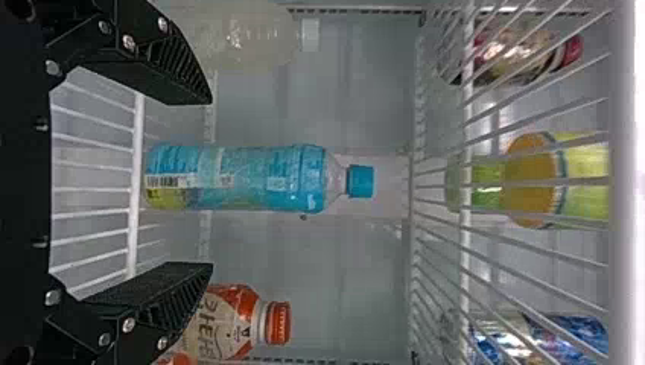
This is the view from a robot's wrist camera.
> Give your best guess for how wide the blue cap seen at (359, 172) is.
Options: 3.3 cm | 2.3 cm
2.3 cm
